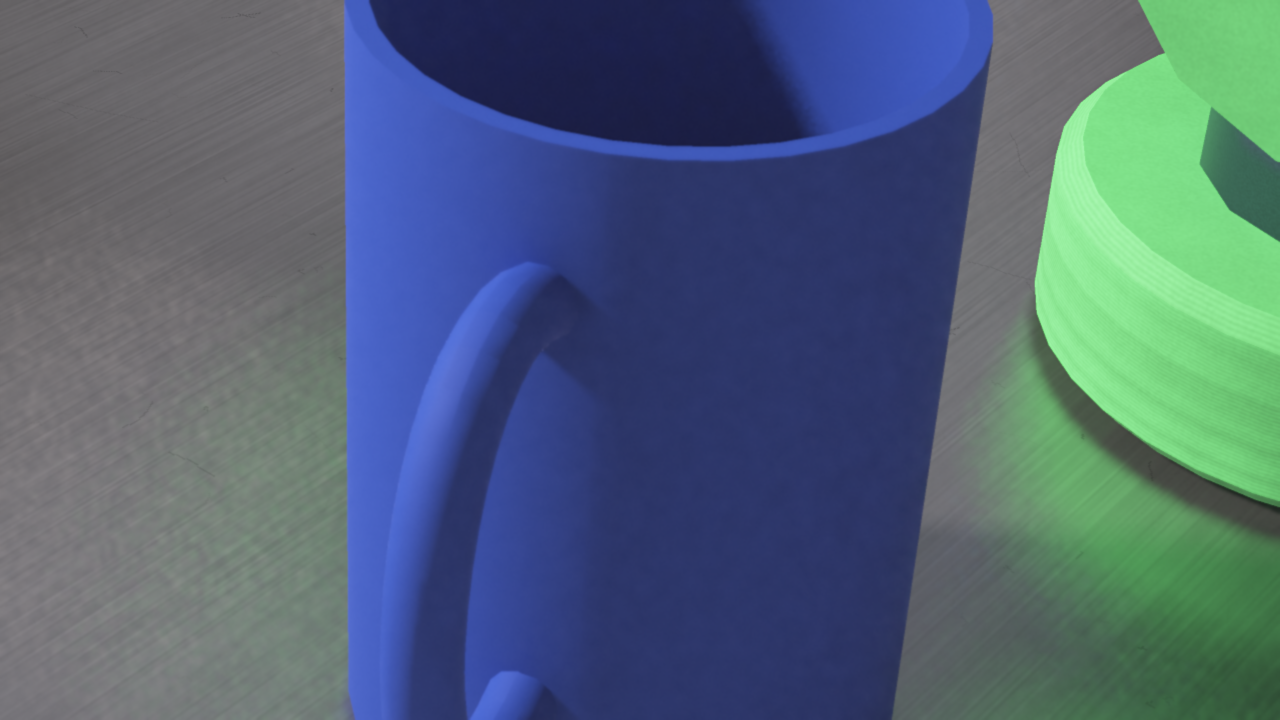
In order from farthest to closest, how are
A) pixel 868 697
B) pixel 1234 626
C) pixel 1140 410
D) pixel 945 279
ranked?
pixel 1140 410, pixel 1234 626, pixel 868 697, pixel 945 279

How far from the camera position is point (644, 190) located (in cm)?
30.2

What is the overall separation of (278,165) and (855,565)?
0.659 ft

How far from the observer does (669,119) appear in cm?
38.6

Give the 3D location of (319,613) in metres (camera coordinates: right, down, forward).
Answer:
(-0.049, 0.038, 0.404)

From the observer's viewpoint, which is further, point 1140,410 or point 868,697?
point 1140,410

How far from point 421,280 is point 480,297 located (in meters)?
0.023

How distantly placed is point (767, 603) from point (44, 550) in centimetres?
13.0

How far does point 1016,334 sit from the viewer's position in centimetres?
47.8

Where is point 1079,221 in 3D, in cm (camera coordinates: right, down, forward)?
(7.4, -2.3, 45.1)

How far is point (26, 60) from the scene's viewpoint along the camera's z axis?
0.540 metres

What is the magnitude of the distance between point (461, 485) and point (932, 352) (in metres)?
0.077

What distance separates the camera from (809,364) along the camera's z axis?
321 millimetres

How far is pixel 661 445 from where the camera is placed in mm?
323

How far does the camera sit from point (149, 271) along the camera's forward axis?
0.479 meters

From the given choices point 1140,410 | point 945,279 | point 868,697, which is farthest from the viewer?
point 1140,410

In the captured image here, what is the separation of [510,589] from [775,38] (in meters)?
0.089

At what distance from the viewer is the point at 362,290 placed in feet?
1.112

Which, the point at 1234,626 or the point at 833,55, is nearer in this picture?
the point at 833,55

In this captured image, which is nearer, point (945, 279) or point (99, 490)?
point (945, 279)

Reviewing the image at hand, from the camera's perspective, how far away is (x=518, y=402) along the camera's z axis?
1.061 feet

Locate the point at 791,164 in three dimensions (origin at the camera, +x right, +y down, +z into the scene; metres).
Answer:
(0.017, -0.022, 0.303)
